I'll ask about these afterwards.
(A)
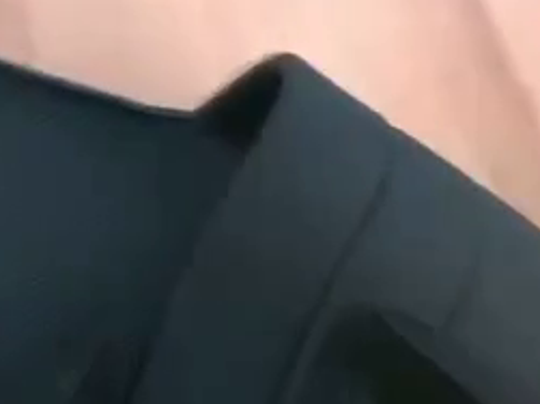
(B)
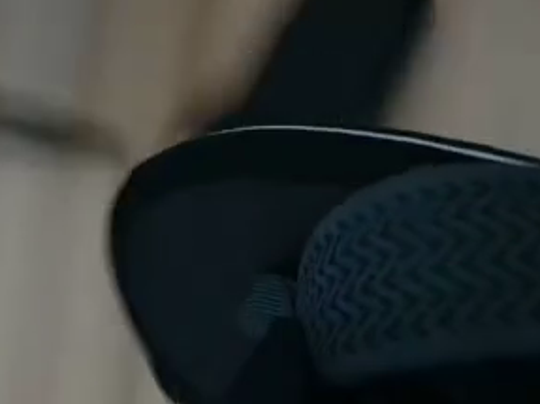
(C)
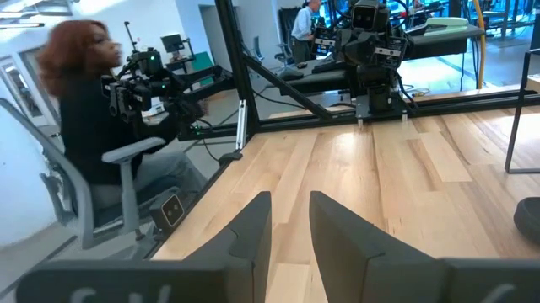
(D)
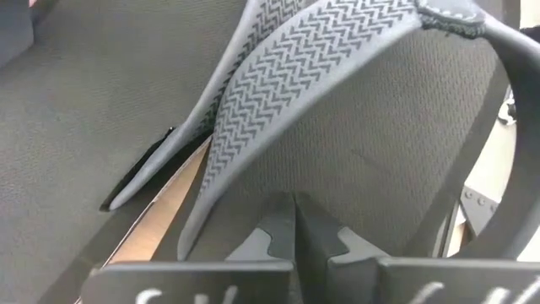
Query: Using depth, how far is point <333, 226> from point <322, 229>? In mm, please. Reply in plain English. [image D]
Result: I'd say 3 millimetres.
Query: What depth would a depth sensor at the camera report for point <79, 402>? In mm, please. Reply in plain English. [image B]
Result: I'd estimate 414 millimetres.
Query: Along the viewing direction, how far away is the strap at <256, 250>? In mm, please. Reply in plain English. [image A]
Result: I'd say 112 millimetres.
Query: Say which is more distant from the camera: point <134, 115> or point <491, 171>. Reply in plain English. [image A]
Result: I'd go with point <491, 171>.
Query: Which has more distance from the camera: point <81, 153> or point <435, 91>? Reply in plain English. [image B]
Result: The farther one is point <81, 153>.
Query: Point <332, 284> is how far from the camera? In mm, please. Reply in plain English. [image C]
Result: It's 81 millimetres away.
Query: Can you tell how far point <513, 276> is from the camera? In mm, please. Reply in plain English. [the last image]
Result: 36 millimetres, roughly.
